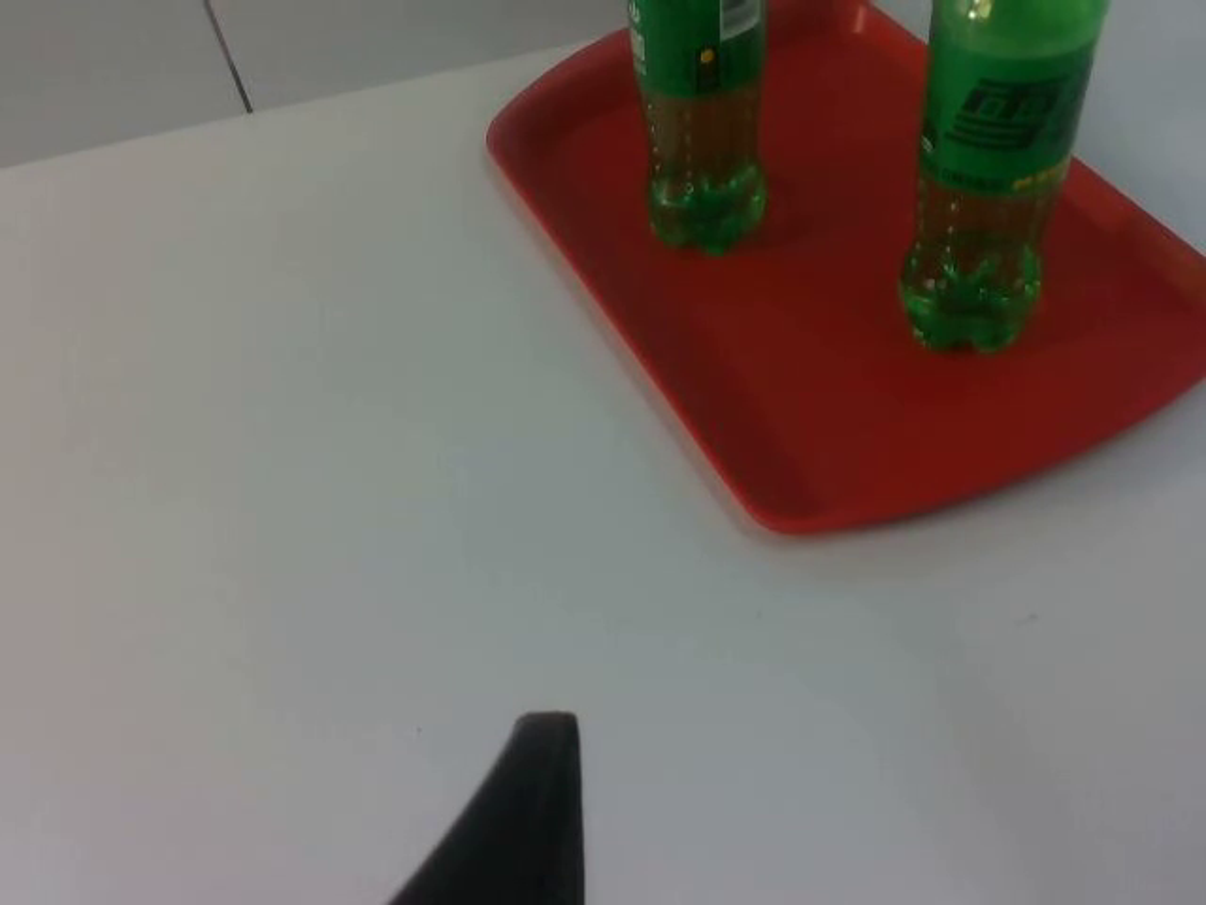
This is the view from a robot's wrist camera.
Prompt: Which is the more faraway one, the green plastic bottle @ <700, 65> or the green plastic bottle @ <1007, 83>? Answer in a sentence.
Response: The green plastic bottle @ <700, 65> is the farther one.

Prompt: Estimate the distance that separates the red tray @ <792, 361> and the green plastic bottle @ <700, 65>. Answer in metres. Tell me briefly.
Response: Best guess: 0.137 meters.

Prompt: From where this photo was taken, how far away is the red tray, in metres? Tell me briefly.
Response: 0.539 meters, roughly.

